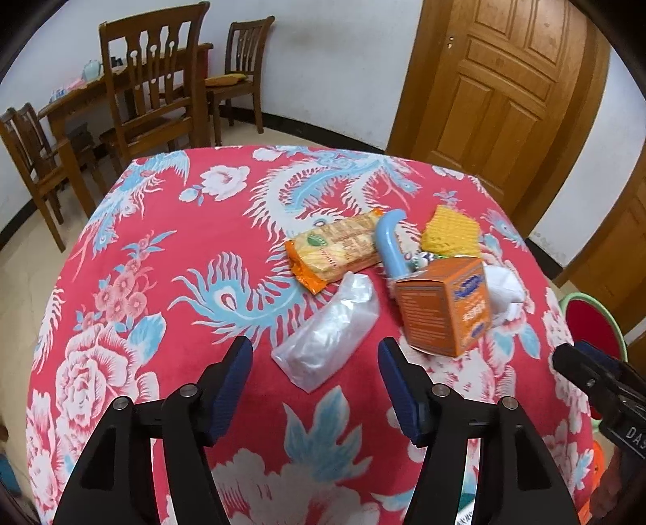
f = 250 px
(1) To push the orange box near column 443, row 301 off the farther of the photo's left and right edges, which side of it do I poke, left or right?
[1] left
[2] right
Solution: 2
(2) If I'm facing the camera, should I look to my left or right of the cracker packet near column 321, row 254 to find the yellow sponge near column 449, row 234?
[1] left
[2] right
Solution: 1
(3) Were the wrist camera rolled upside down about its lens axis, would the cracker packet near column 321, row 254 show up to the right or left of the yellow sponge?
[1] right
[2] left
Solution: 1
